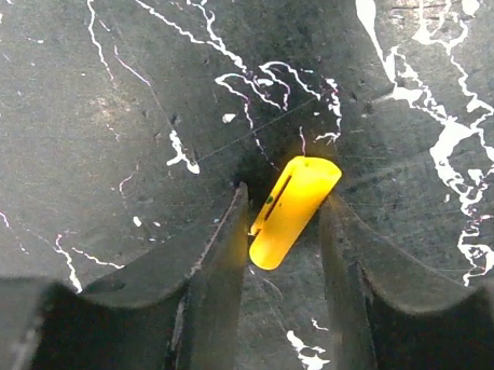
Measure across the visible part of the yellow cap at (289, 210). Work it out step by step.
Physical size: about 1.4 cm
Endpoints: (269, 196), (306, 222)
Size in the image = sqrt((306 - 269)^2 + (222 - 196)^2) = 45 px
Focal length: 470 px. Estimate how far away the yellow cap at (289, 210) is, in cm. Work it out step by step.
Depth = focal length * physical size / size in the image = 470 * 1.4 / 45 = 14.6 cm
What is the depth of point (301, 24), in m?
0.123
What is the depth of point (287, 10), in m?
0.121
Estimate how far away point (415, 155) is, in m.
0.142
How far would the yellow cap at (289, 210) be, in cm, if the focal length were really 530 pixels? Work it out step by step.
Depth = focal length * physical size / size in the image = 530 * 1.4 / 45 = 16.5 cm
